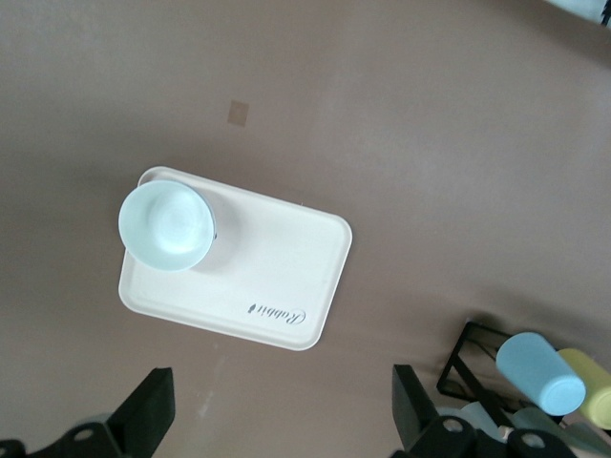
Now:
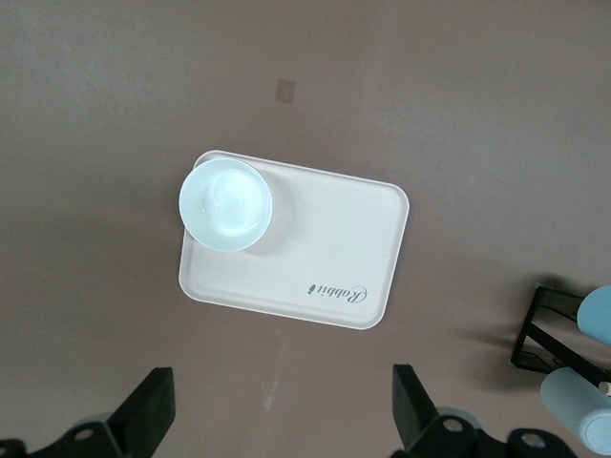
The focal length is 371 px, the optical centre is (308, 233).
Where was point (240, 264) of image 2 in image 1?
[181, 280]
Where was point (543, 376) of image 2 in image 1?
[463, 405]
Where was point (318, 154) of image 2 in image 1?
[267, 179]
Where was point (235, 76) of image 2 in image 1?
[187, 93]
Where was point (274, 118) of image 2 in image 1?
[224, 140]
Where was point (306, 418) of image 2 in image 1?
[239, 427]
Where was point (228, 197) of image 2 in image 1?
[172, 214]
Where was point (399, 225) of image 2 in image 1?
[341, 255]
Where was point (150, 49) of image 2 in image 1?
[98, 54]
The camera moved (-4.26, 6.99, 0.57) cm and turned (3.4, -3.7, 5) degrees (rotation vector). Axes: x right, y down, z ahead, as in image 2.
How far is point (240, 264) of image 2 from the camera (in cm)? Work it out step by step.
Same point in image 1: (181, 280)
Lens distortion: small
Without the rotation = (181, 280) rotated by (-3.4, 3.7, -5) degrees = (212, 311)
Shift in y = 311 - 264 = 47 px
Pixels from centre = 311 - 233 = 78 px
Depth = (focal length * move down - pixels from centre * move ahead) / shift = (371 * 6.99 - 78 * 0.57) / 47 = (2593.29 - 44.46) / 47 = 2548.83 / 47 = 54.2 cm
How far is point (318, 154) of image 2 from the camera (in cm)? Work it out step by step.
Same point in image 1: (267, 179)
Lens distortion: small
Without the rotation = (267, 179) rotated by (-3.4, 3.7, -5) degrees = (288, 204)
Shift in y = 204 - 154 = 50 px
Pixels from centre = 204 - 233 = -29 px
Depth = (focal length * move down - pixels from centre * move ahead) / shift = (371 * 6.99 - (-29) * 0.57) / 50 = (2593.29 - (-16.53)) / 50 = 2609.82 / 50 = 52.2 cm
